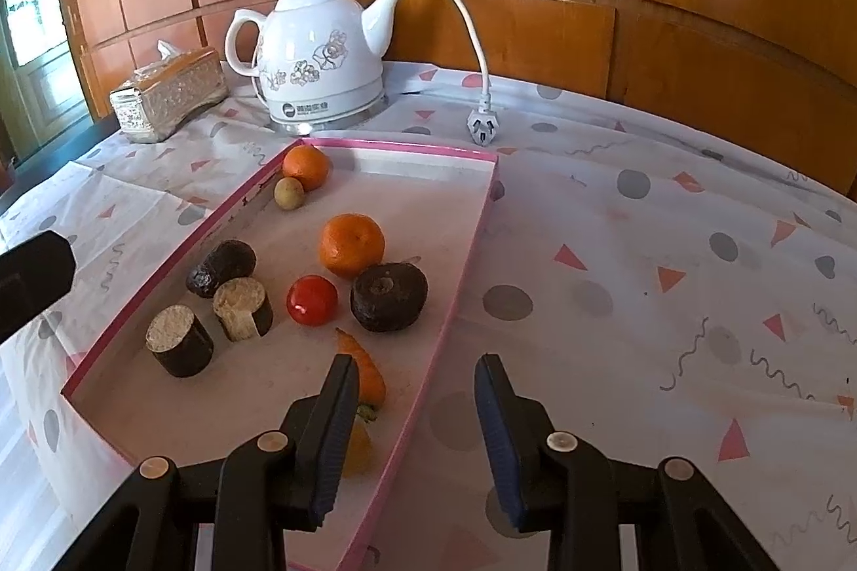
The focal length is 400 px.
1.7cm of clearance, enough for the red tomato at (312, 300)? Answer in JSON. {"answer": false}
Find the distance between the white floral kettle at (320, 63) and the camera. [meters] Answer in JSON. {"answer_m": 0.380}
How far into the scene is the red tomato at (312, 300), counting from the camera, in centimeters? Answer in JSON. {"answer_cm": 21.4}
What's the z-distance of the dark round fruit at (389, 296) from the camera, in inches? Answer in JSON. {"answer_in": 8.2}
